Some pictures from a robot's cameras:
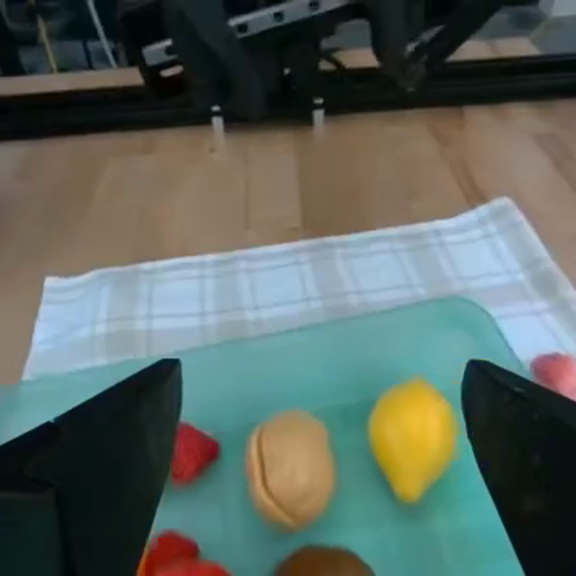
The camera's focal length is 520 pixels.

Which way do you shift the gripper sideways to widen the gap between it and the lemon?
left
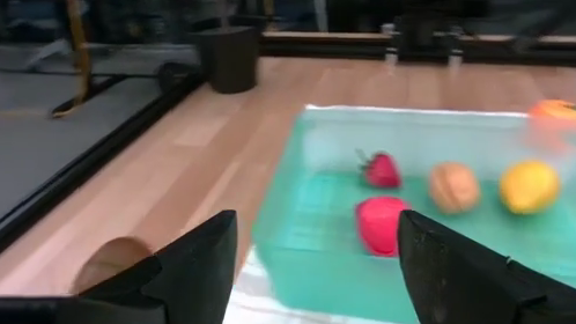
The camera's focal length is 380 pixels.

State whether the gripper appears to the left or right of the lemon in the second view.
left
